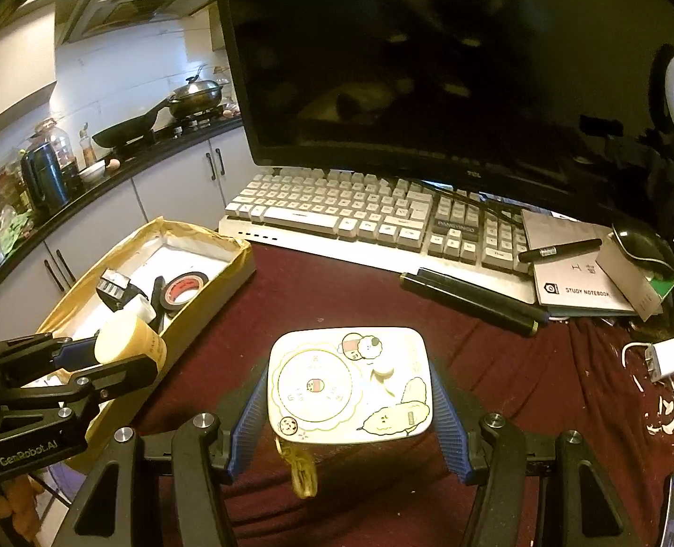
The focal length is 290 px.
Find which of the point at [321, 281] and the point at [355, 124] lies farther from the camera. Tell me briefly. The point at [355, 124] is farther.
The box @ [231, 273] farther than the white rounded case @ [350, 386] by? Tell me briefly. Something like 17.6 centimetres.
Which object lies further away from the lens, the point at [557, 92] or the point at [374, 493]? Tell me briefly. That would be the point at [557, 92].
